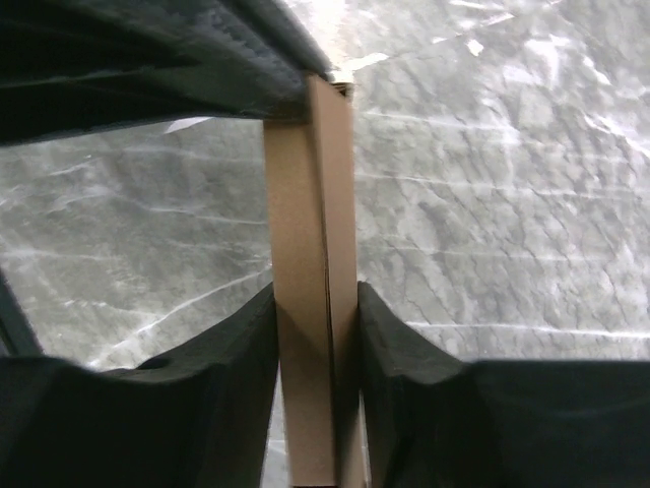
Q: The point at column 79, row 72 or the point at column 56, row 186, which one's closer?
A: point at column 79, row 72
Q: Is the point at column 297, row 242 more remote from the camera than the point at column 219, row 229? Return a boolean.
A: false
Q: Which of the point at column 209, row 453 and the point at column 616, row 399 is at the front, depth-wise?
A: point at column 616, row 399
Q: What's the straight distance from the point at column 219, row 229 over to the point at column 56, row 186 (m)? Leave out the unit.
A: 0.080
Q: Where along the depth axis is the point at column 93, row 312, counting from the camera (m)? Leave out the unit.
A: 0.204
